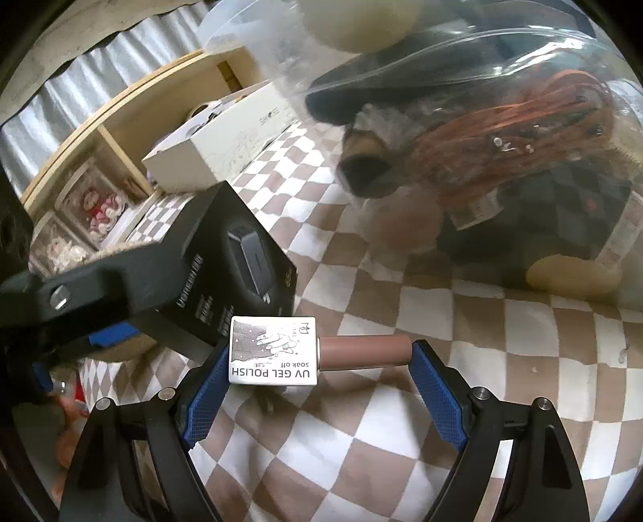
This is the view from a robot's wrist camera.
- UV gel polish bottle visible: True.
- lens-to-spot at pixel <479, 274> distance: 15.6 centimeters.
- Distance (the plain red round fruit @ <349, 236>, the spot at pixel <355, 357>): Not in view.
